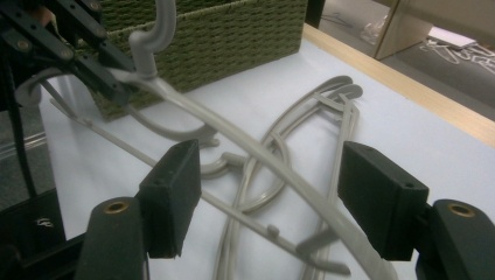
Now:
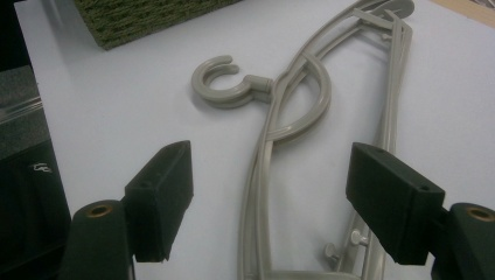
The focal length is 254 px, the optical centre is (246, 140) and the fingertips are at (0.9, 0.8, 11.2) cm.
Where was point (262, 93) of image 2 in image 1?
[236, 167]
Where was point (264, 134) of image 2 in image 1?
[235, 205]
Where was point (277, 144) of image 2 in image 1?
[245, 213]
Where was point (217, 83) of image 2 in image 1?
[201, 155]
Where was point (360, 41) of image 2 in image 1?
[319, 118]
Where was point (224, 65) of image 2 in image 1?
[207, 141]
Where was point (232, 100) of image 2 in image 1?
[212, 173]
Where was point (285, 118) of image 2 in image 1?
[254, 188]
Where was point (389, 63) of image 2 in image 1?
[339, 138]
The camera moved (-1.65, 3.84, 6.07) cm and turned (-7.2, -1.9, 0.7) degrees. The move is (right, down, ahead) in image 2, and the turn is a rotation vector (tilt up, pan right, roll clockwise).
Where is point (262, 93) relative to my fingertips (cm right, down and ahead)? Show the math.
Same point in image 1: (236, 167)
Lens distortion: small
Corrected for the turn = (236, 167) rotated by (7.2, 1.9, -0.7) degrees = (245, 135)
Disparity in y = 135 - 93 = 42 px
Pixels from centre = 135 - 140 = -5 px
Depth = (focal length × move down - pixels from centre × move ahead) / disparity = (254 × 3.84 - (-5) × 6.07) / 42 = (975.36 - (-30.35)) / 42 = 1005.71 / 42 = 23.9 cm
Right of the camera = (x - centre x) × depth / focal length = (262 - 246) × 23.9 / 254 = 1.5 cm
Down from the camera = (y - centre y) × depth / focal length = (93 - 140) × 23.9 / 254 = -4.4 cm
From the fingertips = (right, down, depth) - fingertips = (1.5, -4.4, 23.9) - (0.9, 0.8, 11.2) = (0.6, -5.2, 12.7) cm
Between the fingers? no
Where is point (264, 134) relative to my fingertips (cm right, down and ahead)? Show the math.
Same point in image 1: (235, 205)
Lens distortion: small
Corrected for the turn = (235, 205) rotated by (7.2, 1.9, -0.7) degrees = (244, 172)
Disparity in y = 172 - 134 = 38 px
Pixels from centre = 172 - 140 = 32 px
Depth = (focal length × move down - pixels from centre × move ahead) / disparity = (254 × 3.84 - 32 × 6.07) / 38 = (975.36 - 194.24) / 38 = 781.12 / 38 = 20.6 cm
Right of the camera = (x - centre x) × depth / focal length = (264 - 246) × 20.6 / 254 = 1.5 cm
Down from the camera = (y - centre y) × depth / focal length = (134 - 140) × 20.6 / 254 = -0.5 cm
From the fingertips = (right, down, depth) - fingertips = (1.5, -0.5, 20.6) - (0.9, 0.8, 11.2) = (0.6, -1.3, 9.4) cm
Between the fingers? no
